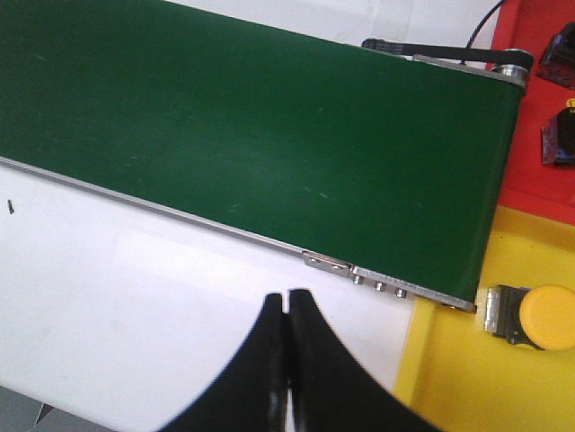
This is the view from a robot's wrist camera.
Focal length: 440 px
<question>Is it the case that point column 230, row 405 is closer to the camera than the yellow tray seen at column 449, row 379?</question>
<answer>yes</answer>
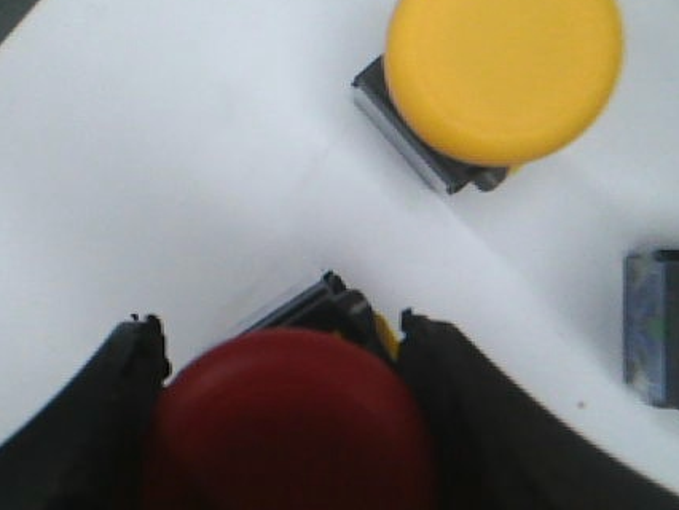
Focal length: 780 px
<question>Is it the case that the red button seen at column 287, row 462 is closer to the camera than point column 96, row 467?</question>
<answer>no</answer>
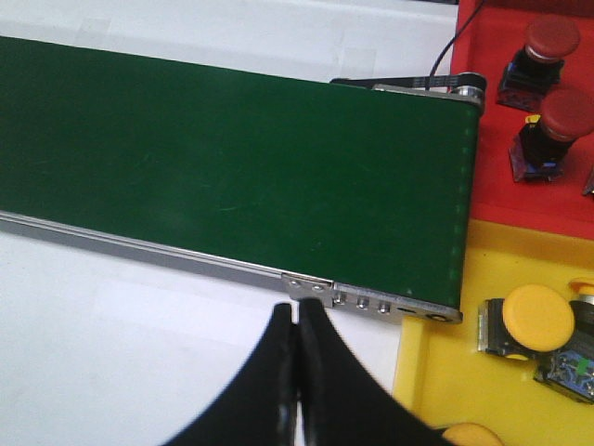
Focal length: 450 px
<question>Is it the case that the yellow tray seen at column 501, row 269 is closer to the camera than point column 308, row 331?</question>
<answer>no</answer>
